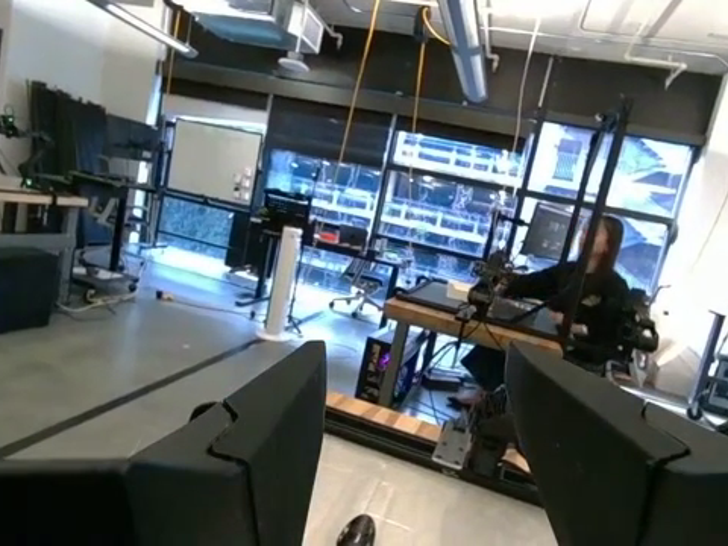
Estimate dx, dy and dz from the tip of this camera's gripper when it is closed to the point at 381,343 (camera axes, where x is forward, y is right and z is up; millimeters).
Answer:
(2631, 86, -373)

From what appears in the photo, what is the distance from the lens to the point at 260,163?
5.148 meters

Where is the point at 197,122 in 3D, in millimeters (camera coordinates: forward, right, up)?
(5266, -1771, 1609)

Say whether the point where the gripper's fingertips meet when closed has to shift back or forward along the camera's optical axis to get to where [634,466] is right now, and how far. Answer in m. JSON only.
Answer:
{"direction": "back", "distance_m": 0.048}

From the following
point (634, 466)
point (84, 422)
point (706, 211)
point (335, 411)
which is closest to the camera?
point (634, 466)

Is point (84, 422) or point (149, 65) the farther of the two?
point (149, 65)

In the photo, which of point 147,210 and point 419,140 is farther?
point 147,210

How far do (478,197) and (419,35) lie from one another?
160.2 cm

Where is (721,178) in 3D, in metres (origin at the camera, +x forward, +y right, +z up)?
(4.127, 3.061, 0.813)

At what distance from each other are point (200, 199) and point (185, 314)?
5.640 feet

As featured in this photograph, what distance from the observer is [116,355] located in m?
2.947

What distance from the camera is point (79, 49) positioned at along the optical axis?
4.447 metres

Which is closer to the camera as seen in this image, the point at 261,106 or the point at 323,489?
the point at 323,489

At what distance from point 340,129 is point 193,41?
1.932 metres

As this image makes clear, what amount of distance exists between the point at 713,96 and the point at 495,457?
5.088m

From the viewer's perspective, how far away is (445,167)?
191.44 inches

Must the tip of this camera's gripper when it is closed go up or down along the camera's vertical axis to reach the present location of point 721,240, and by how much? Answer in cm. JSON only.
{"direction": "up", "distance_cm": 29.5}

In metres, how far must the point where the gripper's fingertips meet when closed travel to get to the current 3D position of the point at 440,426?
0.886

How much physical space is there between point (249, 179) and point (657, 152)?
13.075 feet

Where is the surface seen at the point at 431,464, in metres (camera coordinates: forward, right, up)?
(0.789, 0.109, -0.311)

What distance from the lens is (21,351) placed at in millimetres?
2748

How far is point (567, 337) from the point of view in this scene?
1.927 meters

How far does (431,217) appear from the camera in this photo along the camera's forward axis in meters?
4.878

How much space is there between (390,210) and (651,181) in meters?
2.457

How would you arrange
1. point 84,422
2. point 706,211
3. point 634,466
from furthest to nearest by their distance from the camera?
point 706,211
point 84,422
point 634,466

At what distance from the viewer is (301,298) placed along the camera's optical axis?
490.5 centimetres

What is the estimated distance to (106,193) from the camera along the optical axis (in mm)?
3603
